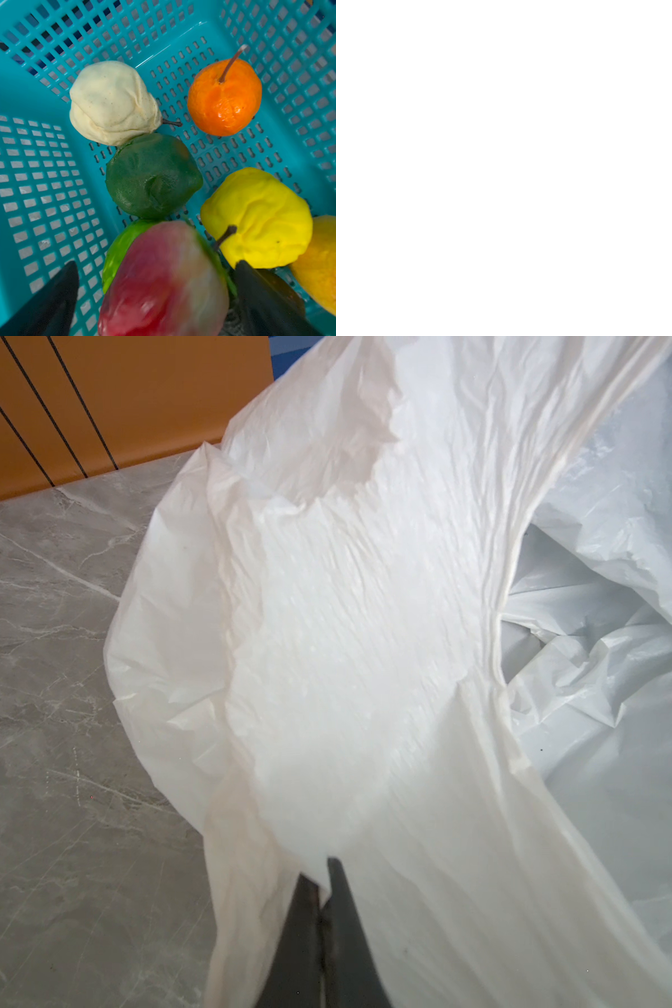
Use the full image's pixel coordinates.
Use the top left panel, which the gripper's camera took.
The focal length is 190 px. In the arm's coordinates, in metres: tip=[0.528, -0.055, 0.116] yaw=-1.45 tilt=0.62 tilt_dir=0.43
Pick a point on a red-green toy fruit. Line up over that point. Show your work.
Red-green toy fruit: at (164, 279)
Where the gripper would land: (158, 272)
Error right in the picture ≈ 0.006 m
Error up in the picture ≈ 0.003 m
Picture right, in the arm's axes = (cos(yaw), sin(yaw)) = (cos(-1.45), sin(-1.45)) = (0.121, -0.993)
Picture up, in the arm's axes = (-sin(yaw), cos(yaw)) = (0.993, 0.121)
Move = error right · picture right + error up · picture up = 0.006 · (0.121, -0.993) + 0.003 · (0.993, 0.121) = (0.004, -0.006) m
Target = tip + move = (0.528, -0.055) + (0.004, -0.006) = (0.532, -0.061) m
Length of the move = √(0.004² + (-0.006)²) = 0.007 m
Lined up to begin with (within 0.02 m)? 0.007 < 0.02, so yes
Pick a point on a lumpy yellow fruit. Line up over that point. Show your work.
Lumpy yellow fruit: at (257, 218)
Where the gripper would land: (158, 272)
Error right in the picture ≈ 0.056 m
Error up in the picture ≈ 0.022 m
Picture right, in the arm's axes = (cos(yaw), sin(yaw)) = (cos(-1.45), sin(-1.45)) = (0.121, -0.993)
Picture up, in the arm's axes = (-sin(yaw), cos(yaw)) = (0.993, 0.121)
Move = error right · picture right + error up · picture up = 0.056 · (0.121, -0.993) + 0.022 · (0.993, 0.121) = (0.029, -0.053) m
Target = tip + move = (0.528, -0.055) + (0.029, -0.053) = (0.557, -0.108) m
Length of the move = √(0.029² + (-0.053)²) = 0.060 m
Lined up to begin with (within 0.02 m)? 0.060 ≥ 0.02, so no
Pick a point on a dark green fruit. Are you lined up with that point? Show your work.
Dark green fruit: at (152, 175)
Where the gripper would land: (158, 272)
Error right in the picture ≈ -0.010 m
Error up in the picture ≈ 0.049 m
Picture right, in the arm's axes = (cos(yaw), sin(yaw)) = (cos(-1.45), sin(-1.45)) = (0.121, -0.993)
Picture up, in the arm's axes = (-sin(yaw), cos(yaw)) = (0.993, 0.121)
Move = error right · picture right + error up · picture up = -0.010 · (0.121, -0.993) + 0.049 · (0.993, 0.121) = (0.047, 0.016) m
Target = tip + move = (0.528, -0.055) + (0.047, 0.016) = (0.575, -0.039) m
Length of the move = √(0.047² + 0.016²) = 0.050 m
Lined up (within 0.02 m)? 0.050 ≥ 0.02, so no
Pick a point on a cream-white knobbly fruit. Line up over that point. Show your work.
Cream-white knobbly fruit: at (112, 102)
Where the gripper would land: (158, 272)
Error right in the picture ≈ -0.044 m
Error up in the picture ≈ 0.102 m
Picture right, in the arm's axes = (cos(yaw), sin(yaw)) = (cos(-1.45), sin(-1.45)) = (0.121, -0.993)
Picture up, in the arm's axes = (-sin(yaw), cos(yaw)) = (0.993, 0.121)
Move = error right · picture right + error up · picture up = -0.044 · (0.121, -0.993) + 0.102 · (0.993, 0.121) = (0.096, 0.056) m
Target = tip + move = (0.528, -0.055) + (0.096, 0.056) = (0.624, 0.001) m
Length of the move = √(0.096² + 0.056²) = 0.111 m
Lined up to begin with (within 0.02 m)? 0.111 ≥ 0.02, so no
